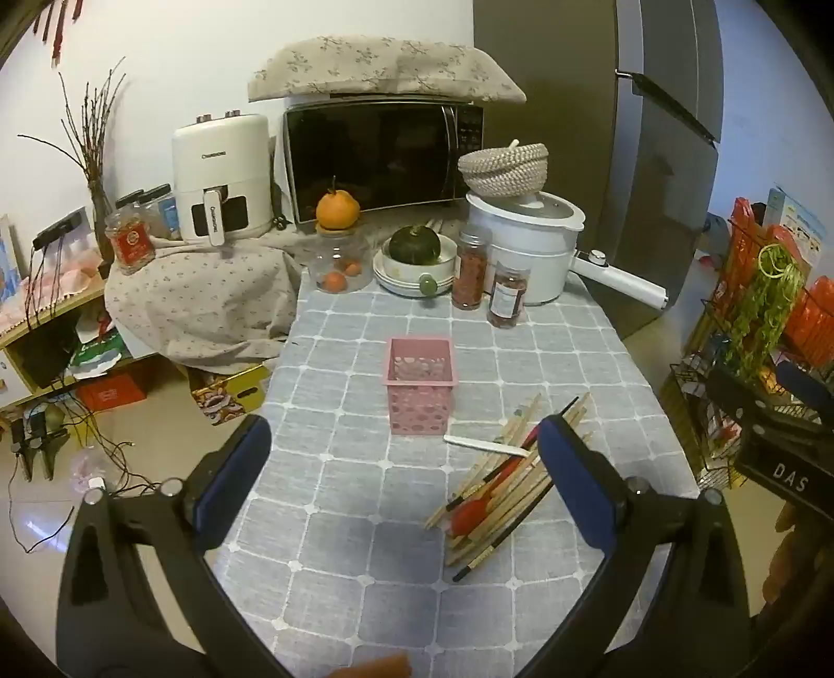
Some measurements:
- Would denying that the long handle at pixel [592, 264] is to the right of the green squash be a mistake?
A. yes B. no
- A
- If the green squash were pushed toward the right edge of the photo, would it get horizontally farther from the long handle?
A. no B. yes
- A
